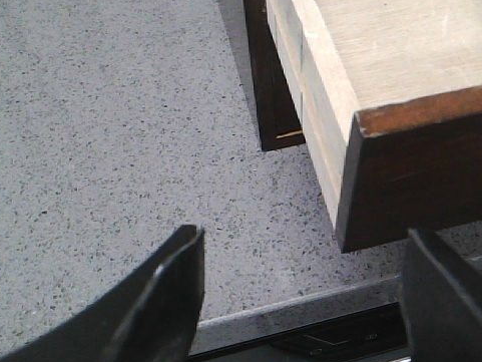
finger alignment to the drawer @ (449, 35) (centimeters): 7.9 right, 2.2 up
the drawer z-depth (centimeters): 26.4
